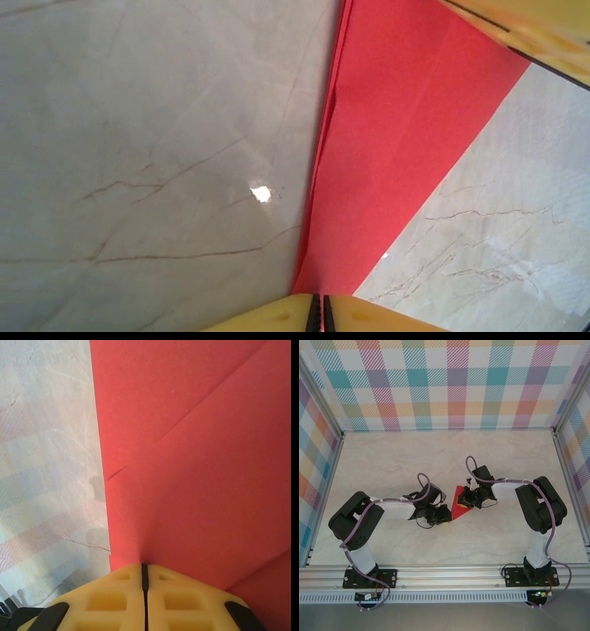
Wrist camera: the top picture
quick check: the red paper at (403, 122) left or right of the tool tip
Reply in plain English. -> With the gripper as reference, the red paper at (403, 122) sits to the right.
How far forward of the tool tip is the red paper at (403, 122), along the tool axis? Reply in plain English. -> The gripper's remaining advance to be level with the red paper at (403, 122) is 2.2 centimeters.
